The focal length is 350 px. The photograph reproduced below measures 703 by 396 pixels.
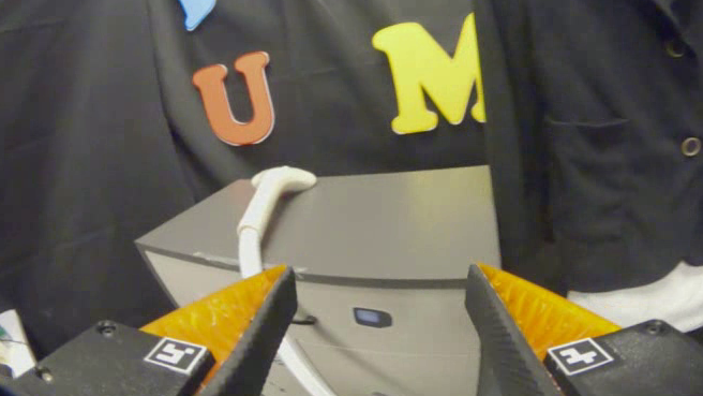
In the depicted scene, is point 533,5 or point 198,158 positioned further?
point 198,158

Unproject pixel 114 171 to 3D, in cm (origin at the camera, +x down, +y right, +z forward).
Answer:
(-4.9, -76.5, 91.1)

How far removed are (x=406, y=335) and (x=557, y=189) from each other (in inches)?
10.43

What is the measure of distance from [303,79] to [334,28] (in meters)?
0.180

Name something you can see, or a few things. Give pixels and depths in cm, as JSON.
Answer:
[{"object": "grey cabinet", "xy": [382, 230], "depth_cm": 44.0}, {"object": "black jacket", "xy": [617, 96], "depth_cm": 27.1}]

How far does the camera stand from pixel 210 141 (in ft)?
3.461

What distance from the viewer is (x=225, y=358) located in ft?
0.282

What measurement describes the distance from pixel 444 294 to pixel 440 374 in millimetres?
180

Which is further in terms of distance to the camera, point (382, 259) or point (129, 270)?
point (129, 270)

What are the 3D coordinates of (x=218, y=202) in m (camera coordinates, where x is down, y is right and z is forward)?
(0.018, -0.246, 0.607)

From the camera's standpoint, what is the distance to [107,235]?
0.889 meters

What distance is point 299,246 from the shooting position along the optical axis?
43.1 cm

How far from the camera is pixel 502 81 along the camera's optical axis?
14.61 inches

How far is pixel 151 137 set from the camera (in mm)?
1029

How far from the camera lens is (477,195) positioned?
47.7 cm

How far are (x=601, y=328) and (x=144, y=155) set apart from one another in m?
1.230

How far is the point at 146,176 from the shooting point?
102.4 cm
